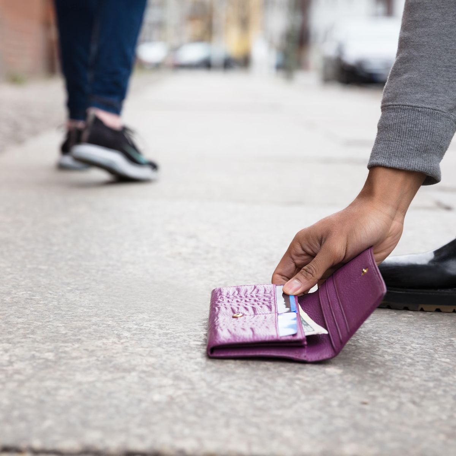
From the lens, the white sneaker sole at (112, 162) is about 2.6 m away.
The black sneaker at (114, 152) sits 2.6 m from the camera.
